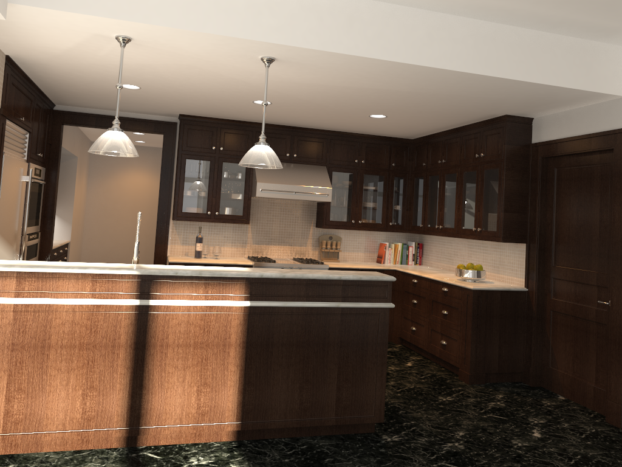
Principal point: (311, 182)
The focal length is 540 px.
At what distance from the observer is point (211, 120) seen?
6.44 meters

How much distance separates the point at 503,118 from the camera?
5.34 m

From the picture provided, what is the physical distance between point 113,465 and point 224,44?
2.65m

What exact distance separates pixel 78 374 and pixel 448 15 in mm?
3415

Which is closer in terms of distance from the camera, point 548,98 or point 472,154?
point 548,98

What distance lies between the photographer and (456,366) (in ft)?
17.3

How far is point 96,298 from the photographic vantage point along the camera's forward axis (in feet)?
10.5

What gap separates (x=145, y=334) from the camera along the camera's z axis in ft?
10.8

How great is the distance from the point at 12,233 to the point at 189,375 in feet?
8.26

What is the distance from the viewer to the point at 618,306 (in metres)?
4.23

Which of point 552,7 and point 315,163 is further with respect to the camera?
point 315,163

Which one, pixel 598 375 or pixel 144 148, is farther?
pixel 144 148

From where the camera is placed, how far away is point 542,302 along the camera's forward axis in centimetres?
515

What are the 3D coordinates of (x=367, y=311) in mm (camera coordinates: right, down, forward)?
(391, 886, 3691)

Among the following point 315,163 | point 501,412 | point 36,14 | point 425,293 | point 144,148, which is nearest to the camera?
point 36,14

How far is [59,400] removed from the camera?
3134 mm

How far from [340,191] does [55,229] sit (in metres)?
4.37

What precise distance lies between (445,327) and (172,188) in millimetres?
3548

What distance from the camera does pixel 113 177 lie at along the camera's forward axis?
971cm

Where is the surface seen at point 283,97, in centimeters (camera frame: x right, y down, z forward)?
(-26, -81, 511)

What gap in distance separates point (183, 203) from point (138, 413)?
330cm

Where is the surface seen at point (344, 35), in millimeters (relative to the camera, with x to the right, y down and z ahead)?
(225, -1001, 3652)

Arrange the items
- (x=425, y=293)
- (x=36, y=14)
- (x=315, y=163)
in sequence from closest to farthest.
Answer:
(x=36, y=14), (x=425, y=293), (x=315, y=163)
